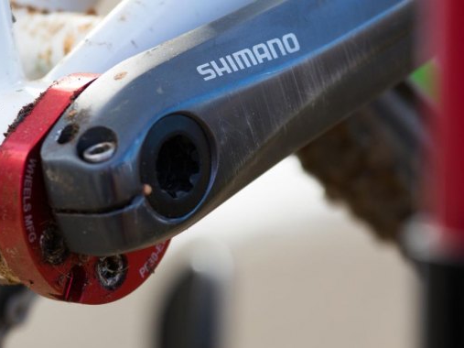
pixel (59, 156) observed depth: 406 millimetres.
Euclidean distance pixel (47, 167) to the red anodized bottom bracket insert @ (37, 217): 13 millimetres.
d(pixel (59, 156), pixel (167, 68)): 42 millimetres.
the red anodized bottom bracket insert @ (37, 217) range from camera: 413 millimetres.
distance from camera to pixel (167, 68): 430 millimetres.
